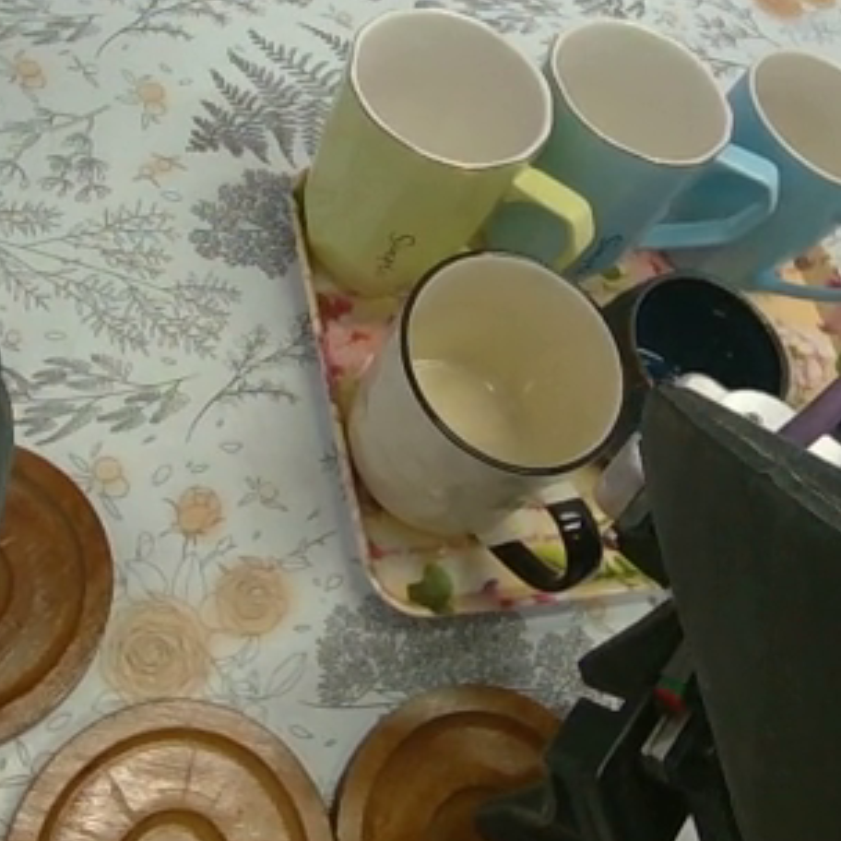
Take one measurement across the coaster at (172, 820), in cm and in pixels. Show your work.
True size ~ 10.2 cm
Opposite edges: (15, 816), (325, 816)
Size in pixels = 325 - 15 = 310 px
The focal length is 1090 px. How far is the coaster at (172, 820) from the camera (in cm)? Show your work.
Distance from the camera = focal length * true size / size in pixels = 1090 * 10.2 / 310 = 35.9 cm
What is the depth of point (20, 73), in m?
0.508
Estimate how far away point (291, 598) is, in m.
0.414
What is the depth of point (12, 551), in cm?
38.6
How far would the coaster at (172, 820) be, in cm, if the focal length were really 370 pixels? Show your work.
Distance from the camera = focal length * true size / size in pixels = 370 * 10.2 / 310 = 12.2 cm
